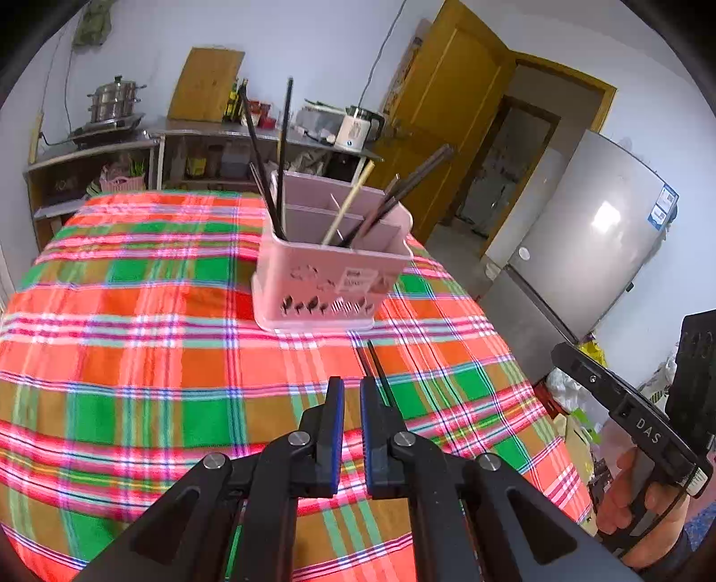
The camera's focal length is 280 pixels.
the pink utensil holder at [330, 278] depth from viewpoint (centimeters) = 26.1
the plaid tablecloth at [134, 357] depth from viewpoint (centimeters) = 19.0
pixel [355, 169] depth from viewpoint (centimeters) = 135.5
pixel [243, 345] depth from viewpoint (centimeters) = 25.3
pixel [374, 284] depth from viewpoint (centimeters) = 28.9
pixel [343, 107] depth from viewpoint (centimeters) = 137.6
